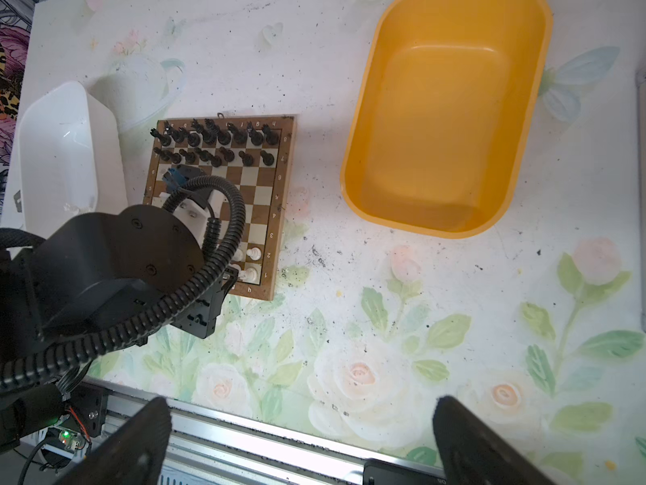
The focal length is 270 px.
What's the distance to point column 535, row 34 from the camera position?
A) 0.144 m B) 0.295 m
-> B
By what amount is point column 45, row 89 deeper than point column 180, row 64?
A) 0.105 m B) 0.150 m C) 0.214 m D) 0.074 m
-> D
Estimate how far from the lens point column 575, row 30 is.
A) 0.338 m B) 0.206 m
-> A
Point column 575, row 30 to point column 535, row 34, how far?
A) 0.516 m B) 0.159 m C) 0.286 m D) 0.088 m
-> D
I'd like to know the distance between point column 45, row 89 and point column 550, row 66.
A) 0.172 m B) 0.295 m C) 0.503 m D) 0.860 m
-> D
